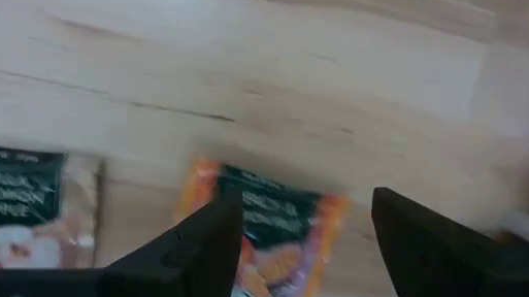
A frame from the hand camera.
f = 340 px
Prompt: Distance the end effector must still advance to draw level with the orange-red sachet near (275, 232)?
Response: Approximately 2.0 cm

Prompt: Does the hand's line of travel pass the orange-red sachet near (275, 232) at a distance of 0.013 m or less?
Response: Nope

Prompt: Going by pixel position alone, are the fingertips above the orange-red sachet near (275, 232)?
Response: Yep

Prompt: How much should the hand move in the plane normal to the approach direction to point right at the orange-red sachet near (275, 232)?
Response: 1.1 cm to the left, 2.8 cm down

